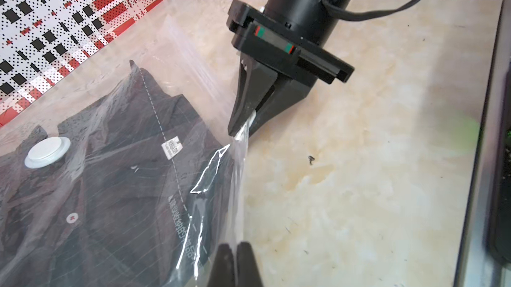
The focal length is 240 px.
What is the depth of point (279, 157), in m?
0.26
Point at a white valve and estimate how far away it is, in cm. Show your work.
Location: (48, 150)
Edge pixels: (24, 162), (70, 141)
Apparent span = √((70 - 24)² + (162 - 141)²) = 51 px
Real span ≈ 6.6 cm
Distance from the camera = focal length × real span / apparent span = 240 × 6.6 / 51 = 31.1 cm
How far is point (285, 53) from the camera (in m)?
0.17
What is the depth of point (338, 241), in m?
0.20
